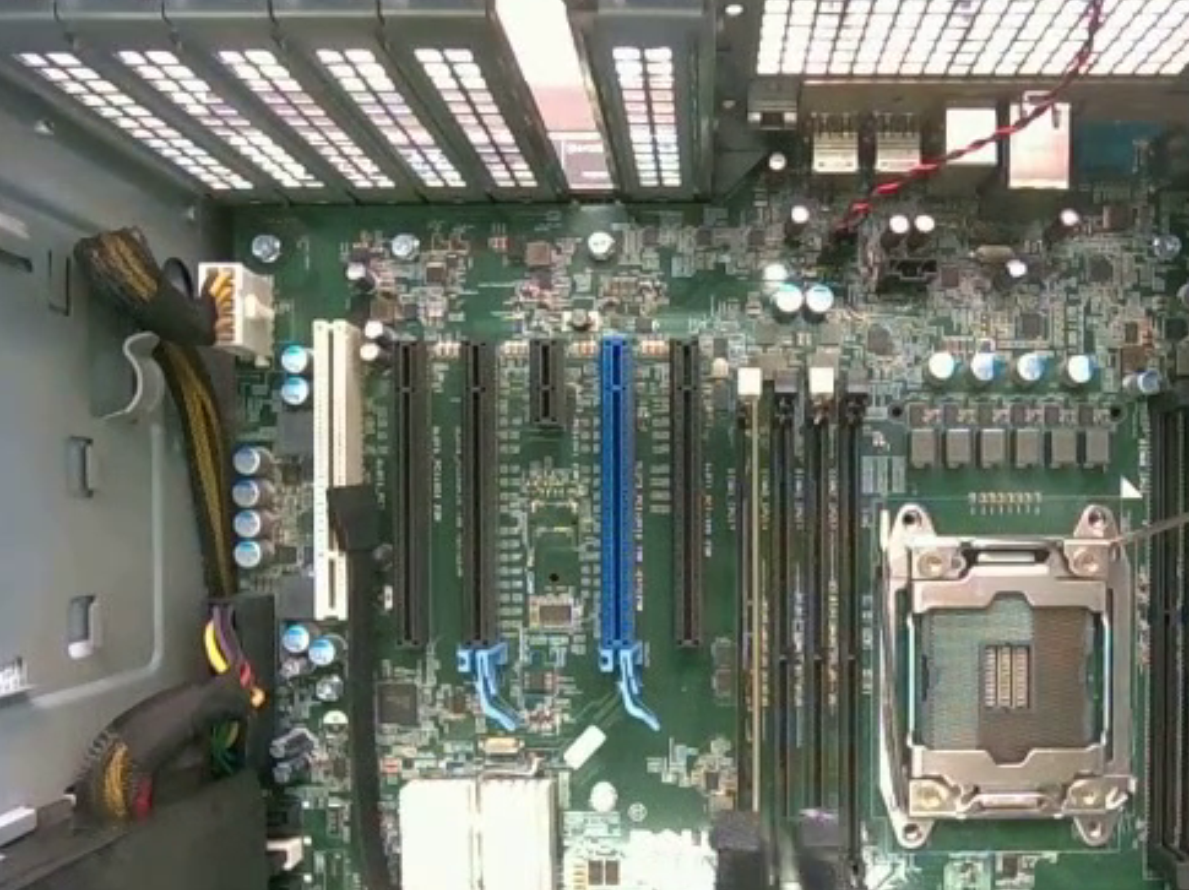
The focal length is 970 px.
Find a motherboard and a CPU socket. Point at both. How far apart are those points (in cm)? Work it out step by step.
Motherboard: pixel (788, 525), depth ≈ 28.9 cm
CPU socket: pixel (1006, 641), depth ≈ 28.9 cm
Gap in the image plane ≈ 7.4 cm
Depth gap = 28.9 - 28.9 = 0.0 cm
Distance = √(gap in the image plane² + depth gap²) = √(7.4² + 0.0²) = 7.4 cm
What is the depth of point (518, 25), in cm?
18.7
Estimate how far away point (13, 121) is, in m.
0.21
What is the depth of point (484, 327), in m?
0.29
